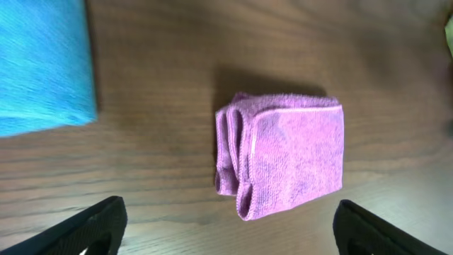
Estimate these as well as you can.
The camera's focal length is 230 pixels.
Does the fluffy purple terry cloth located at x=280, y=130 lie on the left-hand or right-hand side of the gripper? I'm going with right.
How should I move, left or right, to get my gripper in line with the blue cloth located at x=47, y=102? That's left.
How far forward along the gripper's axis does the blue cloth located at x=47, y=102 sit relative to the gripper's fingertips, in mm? The blue cloth located at x=47, y=102: 79 millimetres.
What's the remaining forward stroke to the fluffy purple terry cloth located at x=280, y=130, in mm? 123 millimetres along the approach axis.
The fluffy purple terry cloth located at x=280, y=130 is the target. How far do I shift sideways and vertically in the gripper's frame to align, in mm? You'd move 50 millimetres right and 26 millimetres down.
